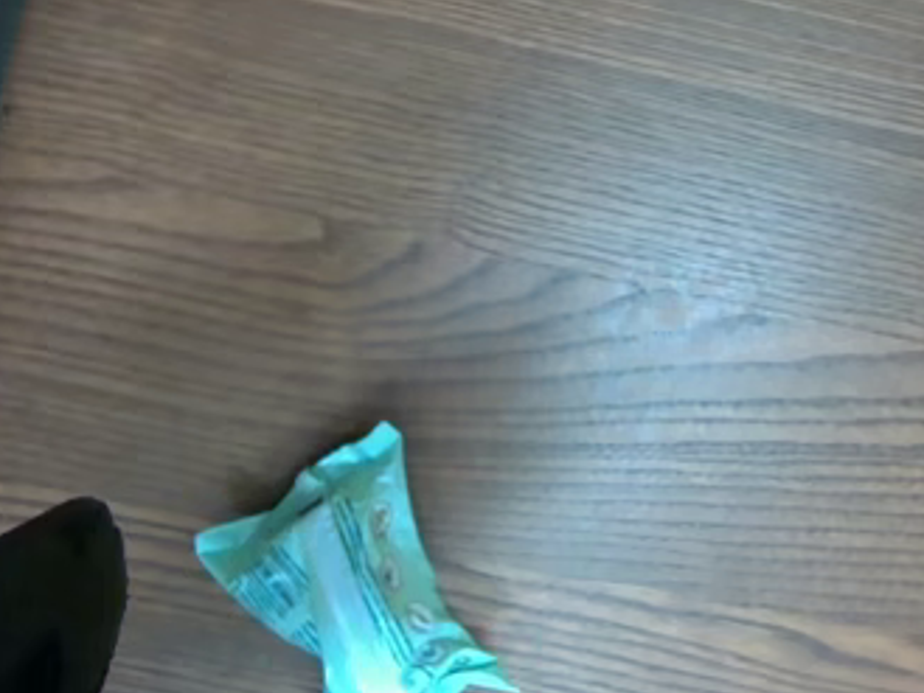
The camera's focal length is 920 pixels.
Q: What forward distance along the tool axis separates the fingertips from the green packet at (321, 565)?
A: 15.9 centimeters
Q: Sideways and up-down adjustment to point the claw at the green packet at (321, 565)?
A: left by 9.2 centimeters; down by 16.8 centimeters
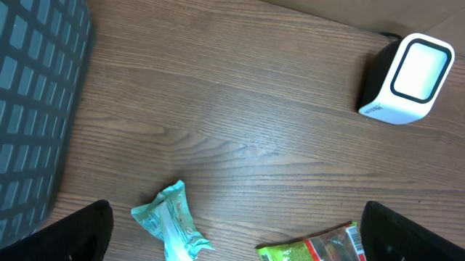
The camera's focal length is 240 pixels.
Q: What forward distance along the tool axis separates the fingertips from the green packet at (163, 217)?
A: 16.0 centimeters
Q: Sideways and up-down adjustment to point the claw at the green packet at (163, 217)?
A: left by 9.2 centimeters; down by 16.8 centimeters
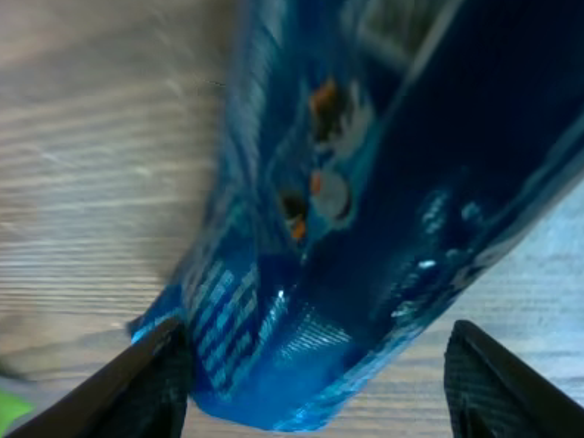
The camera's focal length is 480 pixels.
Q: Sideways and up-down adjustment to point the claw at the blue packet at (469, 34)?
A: right by 2.3 centimeters; up by 6.0 centimeters
